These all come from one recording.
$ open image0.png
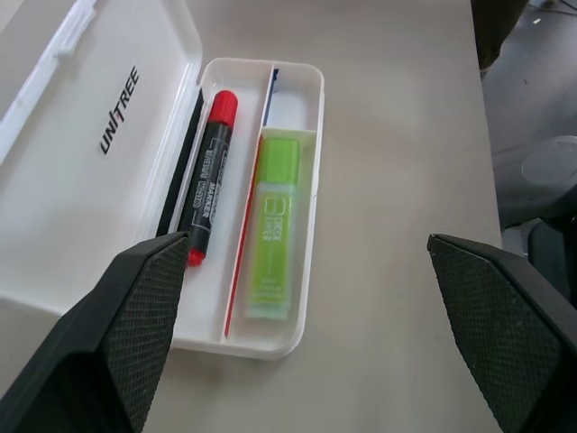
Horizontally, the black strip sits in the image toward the left.
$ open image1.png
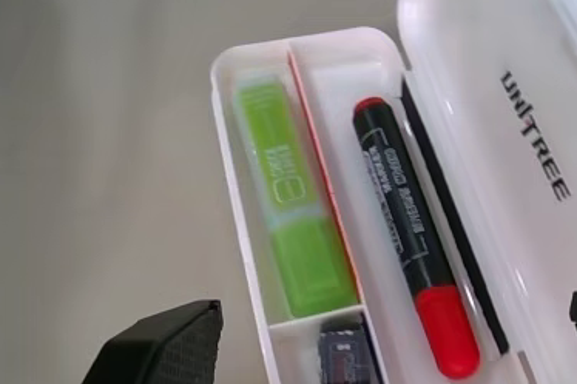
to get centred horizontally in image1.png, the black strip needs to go left.
